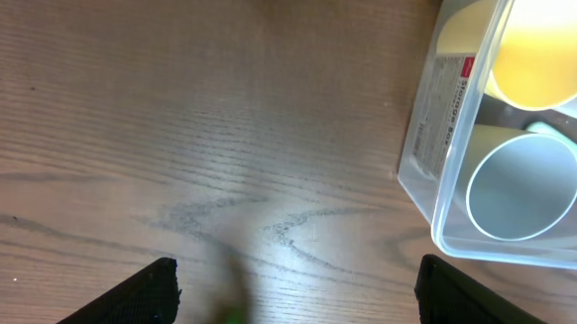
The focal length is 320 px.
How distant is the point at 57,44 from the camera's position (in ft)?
0.803

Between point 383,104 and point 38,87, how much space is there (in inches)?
11.06

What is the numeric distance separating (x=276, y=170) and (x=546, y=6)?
0.220 meters

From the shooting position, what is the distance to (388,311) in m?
0.347

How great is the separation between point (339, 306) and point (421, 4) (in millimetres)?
297

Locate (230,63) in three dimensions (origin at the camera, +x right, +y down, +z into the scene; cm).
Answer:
(-4.6, -7.9, 25.7)

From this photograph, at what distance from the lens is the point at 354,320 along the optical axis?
34.8 centimetres

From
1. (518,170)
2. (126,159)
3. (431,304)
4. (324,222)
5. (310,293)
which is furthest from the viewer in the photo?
(310,293)

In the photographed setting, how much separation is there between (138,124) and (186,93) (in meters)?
0.049

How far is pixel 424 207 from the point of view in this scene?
0.226 metres

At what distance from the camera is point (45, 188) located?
0.923 feet

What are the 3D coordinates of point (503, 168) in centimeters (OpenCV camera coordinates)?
(17.0, 0.5, 25.2)

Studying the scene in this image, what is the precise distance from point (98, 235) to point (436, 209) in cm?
28.9

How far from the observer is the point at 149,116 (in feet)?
0.874

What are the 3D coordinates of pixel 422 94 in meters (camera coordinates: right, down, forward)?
(0.109, -0.055, 0.258)

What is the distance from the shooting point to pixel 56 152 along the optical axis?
0.890ft

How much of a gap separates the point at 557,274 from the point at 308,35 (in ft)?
1.207

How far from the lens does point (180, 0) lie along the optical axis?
0.788 ft

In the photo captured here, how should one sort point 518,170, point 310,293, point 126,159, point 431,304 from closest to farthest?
1. point 431,304
2. point 518,170
3. point 126,159
4. point 310,293

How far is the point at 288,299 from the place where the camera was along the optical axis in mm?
334

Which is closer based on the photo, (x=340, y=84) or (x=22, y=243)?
(x=340, y=84)

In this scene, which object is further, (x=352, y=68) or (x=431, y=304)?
(x=352, y=68)
